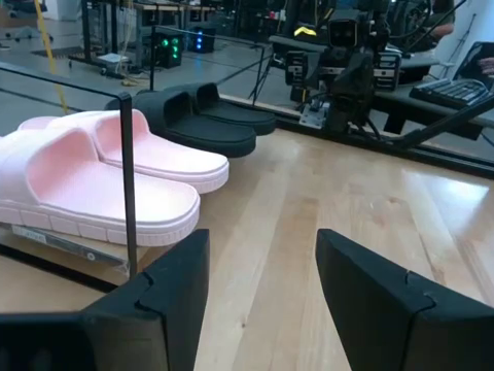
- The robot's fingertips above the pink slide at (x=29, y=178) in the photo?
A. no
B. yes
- A
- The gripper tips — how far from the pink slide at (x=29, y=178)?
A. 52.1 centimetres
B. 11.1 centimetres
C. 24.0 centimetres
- C
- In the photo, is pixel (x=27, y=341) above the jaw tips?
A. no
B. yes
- A
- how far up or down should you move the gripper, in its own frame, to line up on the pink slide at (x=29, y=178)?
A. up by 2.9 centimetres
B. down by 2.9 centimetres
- B
